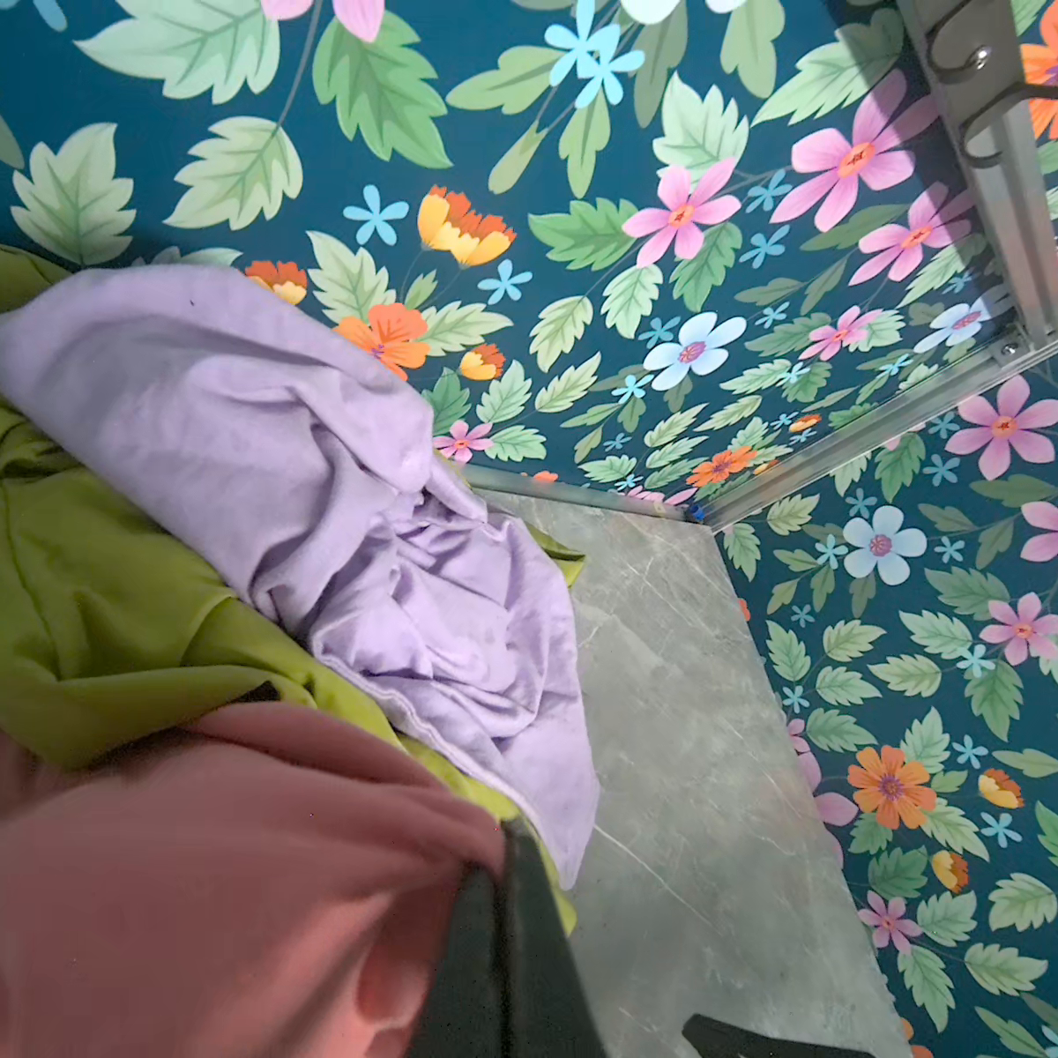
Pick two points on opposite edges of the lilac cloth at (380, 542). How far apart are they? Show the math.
Actual span ≈ 34.1 cm
Edge pixels: (75, 276), (584, 720)
Span in the image = √((584 − 75)² + (720 − 276)²) = 675 px
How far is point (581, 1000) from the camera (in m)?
0.061
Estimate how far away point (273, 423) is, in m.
0.263
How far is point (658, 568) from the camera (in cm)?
67.1
